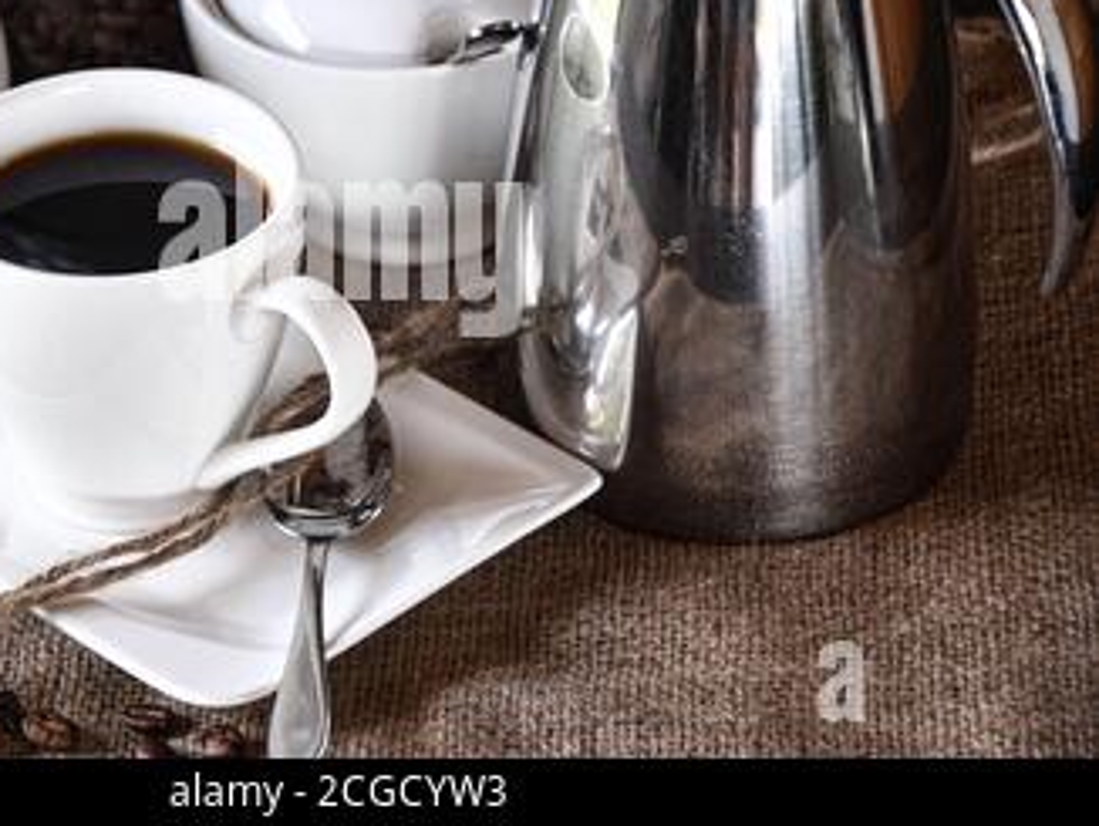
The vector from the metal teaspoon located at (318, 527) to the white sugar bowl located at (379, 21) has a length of 0.131 m.
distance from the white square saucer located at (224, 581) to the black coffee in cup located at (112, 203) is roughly 0.086 m
